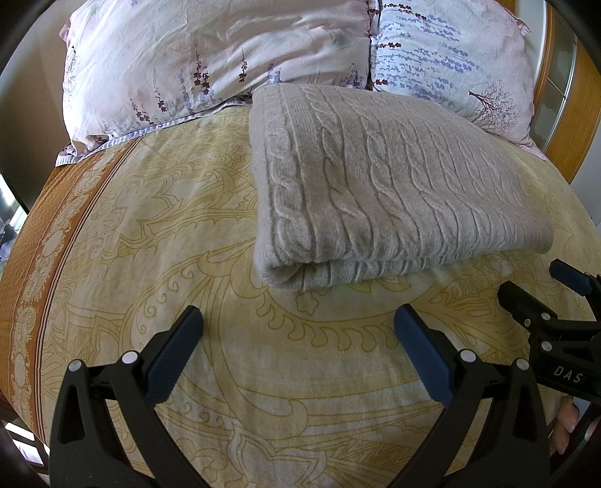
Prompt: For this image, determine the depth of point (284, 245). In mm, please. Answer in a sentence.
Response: The depth of point (284, 245) is 85 mm.

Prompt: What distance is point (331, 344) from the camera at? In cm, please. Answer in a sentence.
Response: Point (331, 344) sits 10.2 cm from the camera.

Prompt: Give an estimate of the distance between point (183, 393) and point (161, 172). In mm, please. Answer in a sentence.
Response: Measured in 3D, the distance from point (183, 393) to point (161, 172) is 197 mm.

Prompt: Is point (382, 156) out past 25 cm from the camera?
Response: No

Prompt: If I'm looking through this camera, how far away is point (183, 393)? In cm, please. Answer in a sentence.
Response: The z-distance from the camera to point (183, 393) is 8.2 cm.

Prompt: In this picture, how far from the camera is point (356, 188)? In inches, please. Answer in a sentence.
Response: The camera sees point (356, 188) at a depth of 4.4 in.

